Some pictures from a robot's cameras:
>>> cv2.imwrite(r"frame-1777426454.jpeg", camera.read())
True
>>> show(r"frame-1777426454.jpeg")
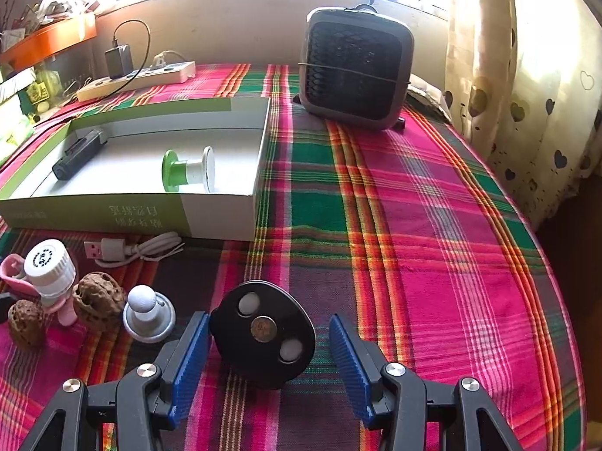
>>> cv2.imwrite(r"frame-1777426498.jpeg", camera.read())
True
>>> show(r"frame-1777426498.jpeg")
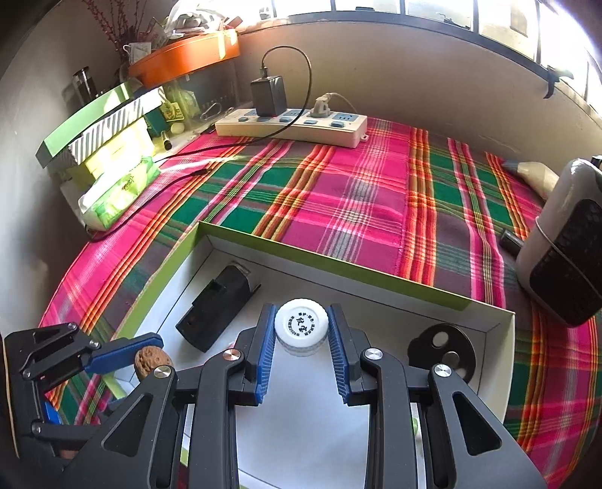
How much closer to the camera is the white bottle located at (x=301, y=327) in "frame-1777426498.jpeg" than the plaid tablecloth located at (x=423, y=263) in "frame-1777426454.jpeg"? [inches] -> 1.6 inches.
